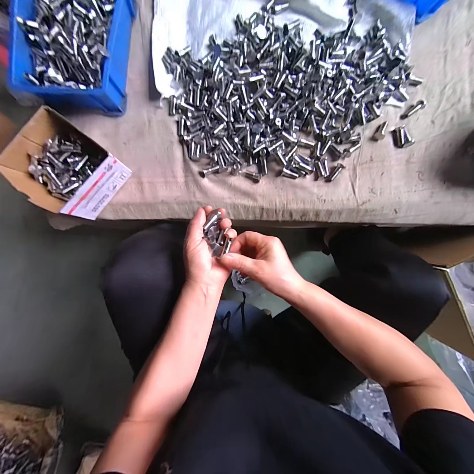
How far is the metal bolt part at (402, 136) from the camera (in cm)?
42.2
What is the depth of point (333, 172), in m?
0.411
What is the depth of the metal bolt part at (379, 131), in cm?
42.2
